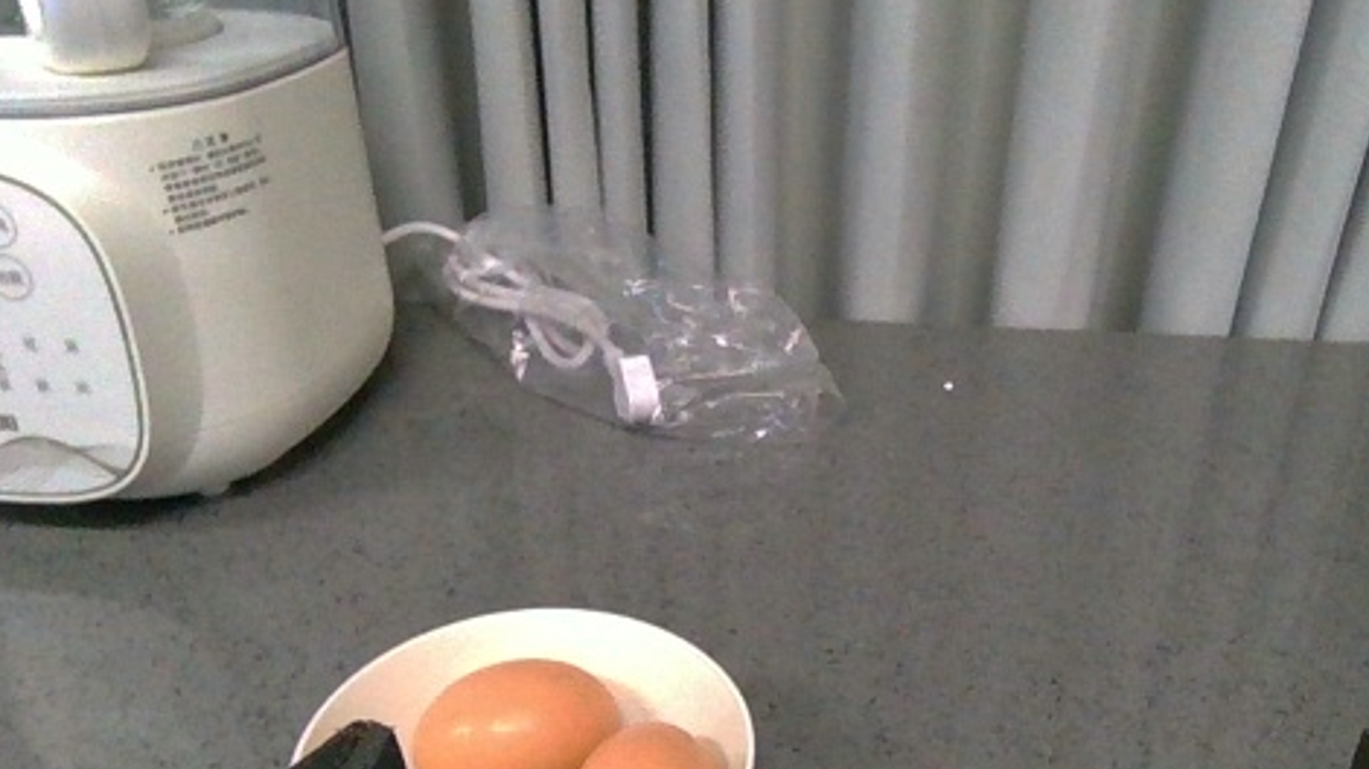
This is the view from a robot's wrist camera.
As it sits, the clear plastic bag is 5.5 cm tall.
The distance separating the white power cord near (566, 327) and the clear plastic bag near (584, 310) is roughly 1.4 cm.
